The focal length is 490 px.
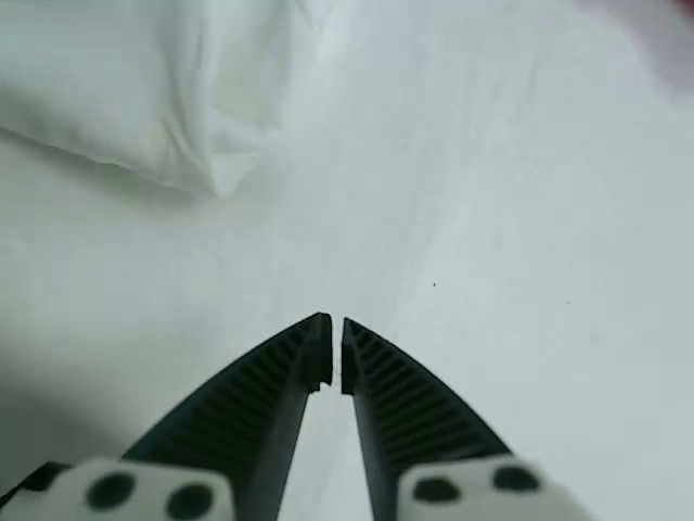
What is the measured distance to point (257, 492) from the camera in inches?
3.20

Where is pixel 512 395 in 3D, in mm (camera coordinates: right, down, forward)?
(63, 56, 202)

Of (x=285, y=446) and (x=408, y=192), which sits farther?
(x=408, y=192)

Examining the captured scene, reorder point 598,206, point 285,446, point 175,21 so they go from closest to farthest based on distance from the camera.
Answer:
point 285,446 < point 175,21 < point 598,206

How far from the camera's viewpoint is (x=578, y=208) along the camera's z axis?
0.611 feet

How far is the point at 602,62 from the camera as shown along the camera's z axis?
174 mm

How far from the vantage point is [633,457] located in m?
0.22

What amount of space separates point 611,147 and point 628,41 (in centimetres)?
3.7

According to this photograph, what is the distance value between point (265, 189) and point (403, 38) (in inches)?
2.73

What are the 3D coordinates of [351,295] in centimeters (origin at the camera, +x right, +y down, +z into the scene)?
(-0.3, 1.3, 18.4)

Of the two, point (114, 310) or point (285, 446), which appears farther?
point (114, 310)

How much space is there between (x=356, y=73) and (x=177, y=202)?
0.247ft

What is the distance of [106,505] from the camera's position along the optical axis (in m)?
0.07

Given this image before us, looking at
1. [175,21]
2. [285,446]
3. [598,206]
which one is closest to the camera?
[285,446]

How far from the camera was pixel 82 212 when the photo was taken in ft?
0.54

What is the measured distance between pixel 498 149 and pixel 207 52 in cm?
10.5

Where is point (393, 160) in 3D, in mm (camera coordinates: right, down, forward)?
(12, -36, 174)

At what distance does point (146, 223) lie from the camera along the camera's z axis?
168 millimetres

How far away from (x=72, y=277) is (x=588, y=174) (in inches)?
7.43

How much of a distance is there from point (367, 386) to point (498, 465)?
32 millimetres

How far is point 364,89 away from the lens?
168 millimetres

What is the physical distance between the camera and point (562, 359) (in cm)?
20.1
